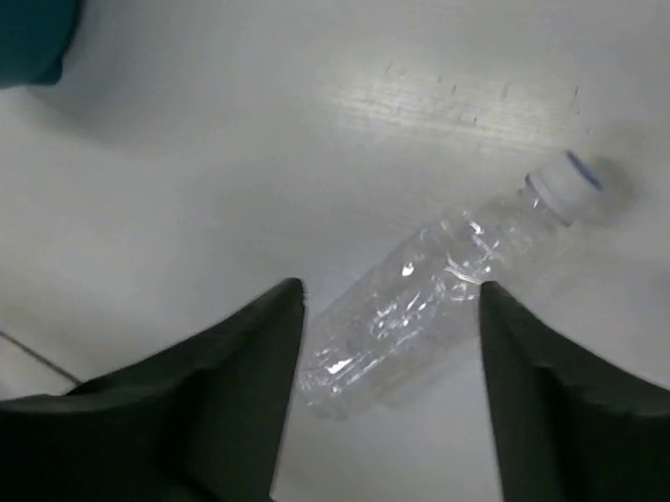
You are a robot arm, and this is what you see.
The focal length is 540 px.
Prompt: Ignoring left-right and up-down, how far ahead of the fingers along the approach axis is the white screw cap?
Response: 122 mm

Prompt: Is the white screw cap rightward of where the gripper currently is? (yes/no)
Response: yes

